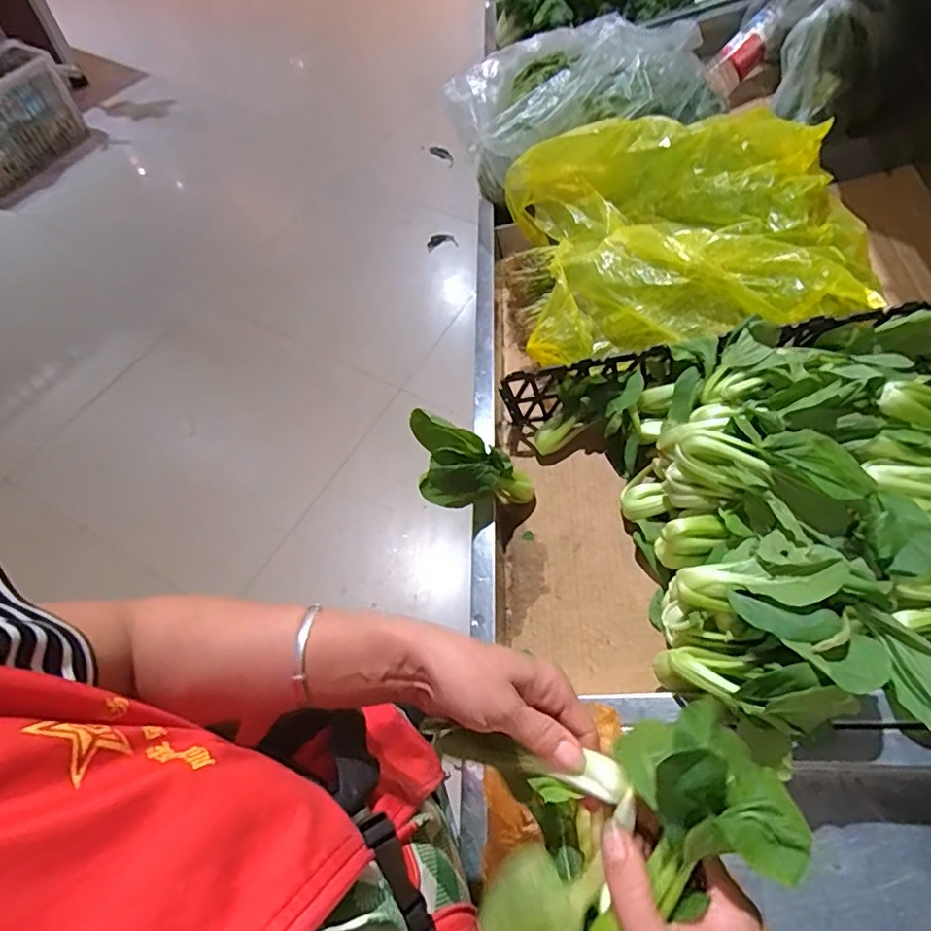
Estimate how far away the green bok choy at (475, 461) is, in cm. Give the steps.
Endpoints: (414, 437), (534, 490)
Real span ≈ 15.5 cm
Span in the image = √((534 - 414)² + (490 - 437)²) = 131 px
Focal length ≈ 560 px
Depth = focal length · real span / span in the image = 560 · 15.5 / 131 = 66.3 cm
